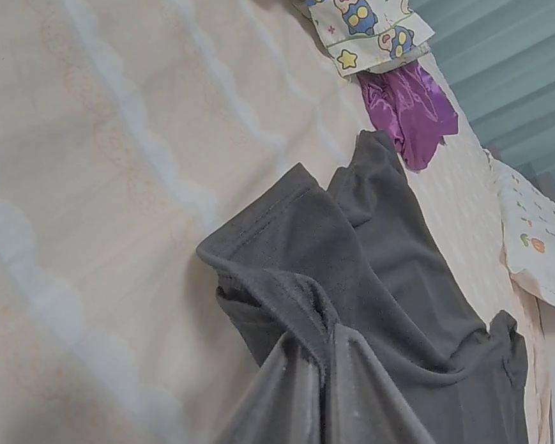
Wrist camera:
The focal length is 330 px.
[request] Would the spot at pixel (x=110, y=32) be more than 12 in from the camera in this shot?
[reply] no
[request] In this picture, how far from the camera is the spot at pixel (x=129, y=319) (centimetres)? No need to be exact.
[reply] 12 cm
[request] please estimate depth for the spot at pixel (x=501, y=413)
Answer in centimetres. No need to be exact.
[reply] 38 cm
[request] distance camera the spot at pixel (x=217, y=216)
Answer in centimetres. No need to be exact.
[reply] 17 cm
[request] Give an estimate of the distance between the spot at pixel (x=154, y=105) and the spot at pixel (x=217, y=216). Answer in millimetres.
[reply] 66 mm
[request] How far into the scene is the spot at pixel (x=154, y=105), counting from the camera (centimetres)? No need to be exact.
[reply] 16 cm
